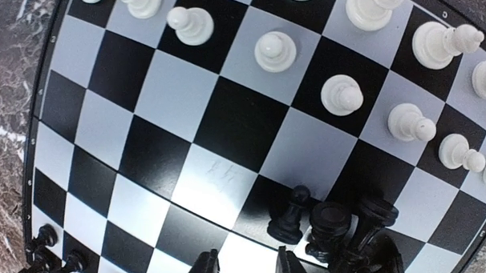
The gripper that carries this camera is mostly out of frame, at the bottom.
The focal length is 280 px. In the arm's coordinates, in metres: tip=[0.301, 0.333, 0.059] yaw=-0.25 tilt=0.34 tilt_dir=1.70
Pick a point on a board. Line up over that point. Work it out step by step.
Board: pixel (168, 147)
Where the gripper would land: (254, 228)
Offset right in the picture ≈ -0.039 m
Offset up in the picture ≈ 0.038 m
Picture right, in the arm's axes = (cos(yaw), sin(yaw)) = (cos(-0.25), sin(-0.25)) = (0.969, -0.247)
Picture up, in the arm's axes = (-sin(yaw), cos(yaw)) = (0.247, 0.969)
Move = offset right * picture right + offset up * picture up = -0.039 * (0.969, -0.247) + 0.038 * (0.247, 0.969) = (-0.028, 0.046) m
Target = tip + move = (0.301, 0.333) + (-0.028, 0.046) = (0.273, 0.379) m
Distance to move = sqrt((-0.028)^2 + 0.046^2) = 0.054 m
Already lined up (within 0.02 m)? 0.054 >= 0.02, so no
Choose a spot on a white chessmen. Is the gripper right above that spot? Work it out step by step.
White chessmen: pixel (361, 3)
Where the gripper would land: (254, 228)
Offset right in the picture ≈ 0.041 m
Offset up in the picture ≈ 0.096 m
Picture right, in the arm's axes = (cos(yaw), sin(yaw)) = (cos(-0.25), sin(-0.25)) = (0.969, -0.247)
Picture up, in the arm's axes = (-sin(yaw), cos(yaw)) = (0.247, 0.969)
Move = offset right * picture right + offset up * picture up = 0.041 * (0.969, -0.247) + 0.096 * (0.247, 0.969) = (0.063, 0.083) m
Target = tip + move = (0.301, 0.333) + (0.063, 0.083) = (0.364, 0.416) m
Distance to move = sqrt(0.063^2 + 0.083^2) = 0.104 m
Lined up (within 0.02 m)? 0.104 >= 0.02, so no
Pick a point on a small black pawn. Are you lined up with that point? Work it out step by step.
Small black pawn: pixel (75, 263)
Where the gripper would land: (254, 228)
Offset right in the picture ≈ -0.114 m
Offset up in the picture ≈ -0.043 m
Picture right, in the arm's axes = (cos(yaw), sin(yaw)) = (cos(-0.25), sin(-0.25)) = (0.969, -0.247)
Picture up, in the arm's axes = (-sin(yaw), cos(yaw)) = (0.247, 0.969)
Move = offset right * picture right + offset up * picture up = -0.114 * (0.969, -0.247) + (-0.043) * (0.247, 0.969) = (-0.121, -0.014) m
Target = tip + move = (0.301, 0.333) + (-0.121, -0.014) = (0.180, 0.319) m
Distance to move = sqrt((-0.121)^2 + (-0.014)^2) = 0.122 m
Lined up (within 0.02 m)? 0.122 >= 0.02, so no
